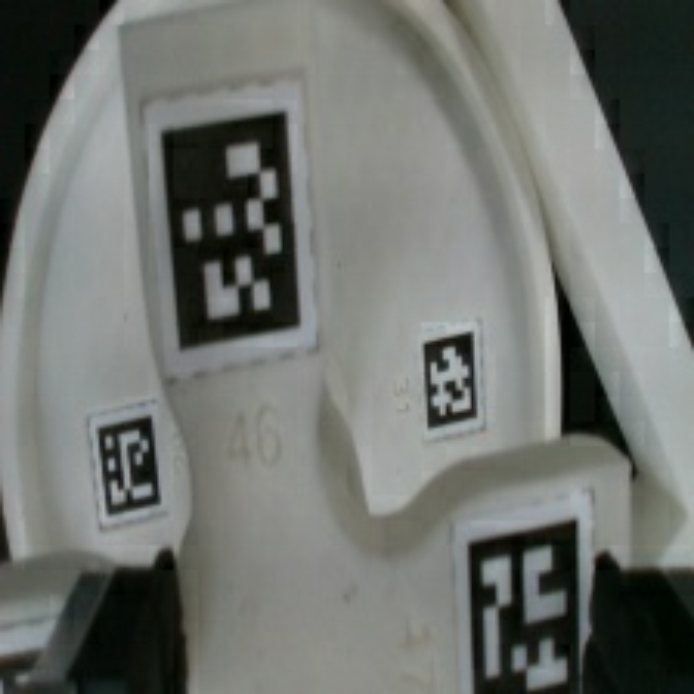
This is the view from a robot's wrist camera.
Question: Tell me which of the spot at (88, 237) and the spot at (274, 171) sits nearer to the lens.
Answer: spot at (274, 171)

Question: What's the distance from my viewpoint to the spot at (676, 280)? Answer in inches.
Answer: 8.0

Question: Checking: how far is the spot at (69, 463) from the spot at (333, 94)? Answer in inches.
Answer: 4.9

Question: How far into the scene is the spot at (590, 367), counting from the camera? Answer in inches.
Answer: 8.0

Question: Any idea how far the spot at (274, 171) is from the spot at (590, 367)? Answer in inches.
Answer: 6.3

